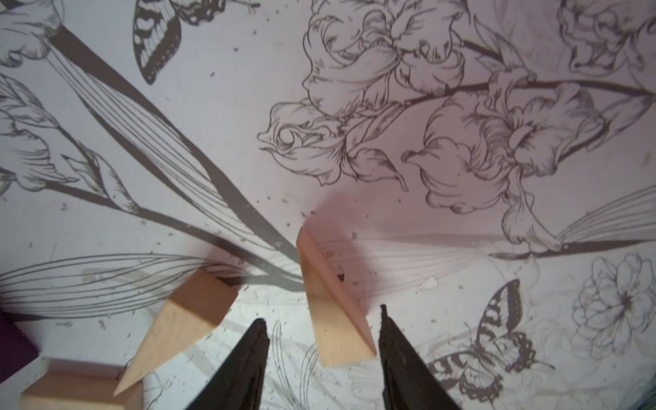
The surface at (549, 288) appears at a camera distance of 13.8 cm.
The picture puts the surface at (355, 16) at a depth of 11.5 cm.
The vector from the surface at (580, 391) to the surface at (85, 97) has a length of 33.5 cm.
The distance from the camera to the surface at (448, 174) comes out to 12.7 cm.
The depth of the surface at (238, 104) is 12.1 cm.
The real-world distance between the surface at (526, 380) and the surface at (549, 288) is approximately 5.9 cm.
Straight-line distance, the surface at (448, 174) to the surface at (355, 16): 9.0 cm.
